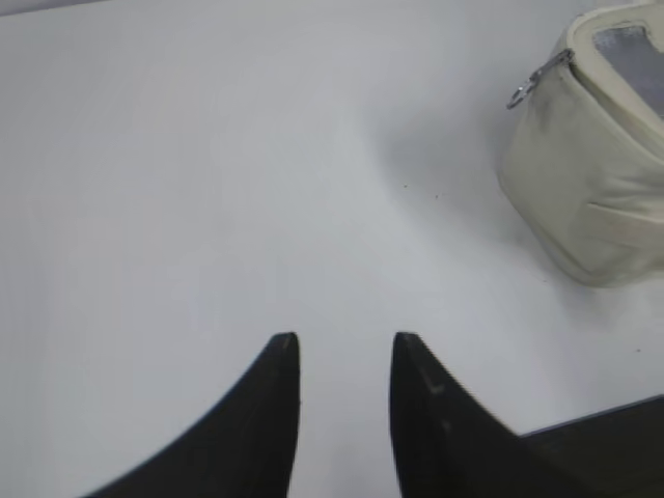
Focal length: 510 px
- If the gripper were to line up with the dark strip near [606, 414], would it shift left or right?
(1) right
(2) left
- 1
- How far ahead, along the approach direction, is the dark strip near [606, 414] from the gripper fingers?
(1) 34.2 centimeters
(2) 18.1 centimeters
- 2
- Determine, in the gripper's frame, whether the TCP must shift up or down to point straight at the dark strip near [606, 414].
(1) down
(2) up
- 1
